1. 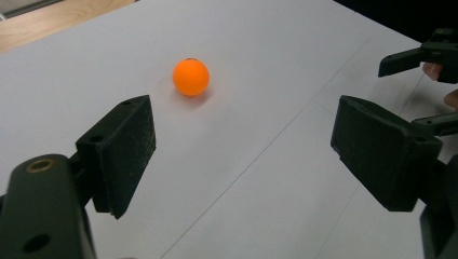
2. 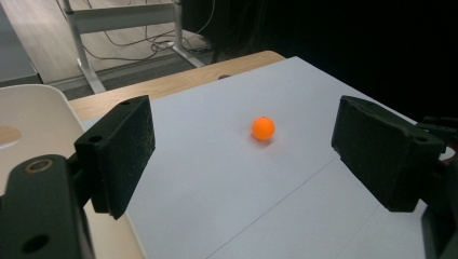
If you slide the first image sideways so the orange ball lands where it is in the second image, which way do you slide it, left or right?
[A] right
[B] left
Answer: [A]
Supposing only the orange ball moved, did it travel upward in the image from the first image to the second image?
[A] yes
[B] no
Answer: [B]
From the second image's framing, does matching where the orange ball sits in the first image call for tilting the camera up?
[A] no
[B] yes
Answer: [A]
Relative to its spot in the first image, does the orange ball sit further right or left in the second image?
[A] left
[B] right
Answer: [B]
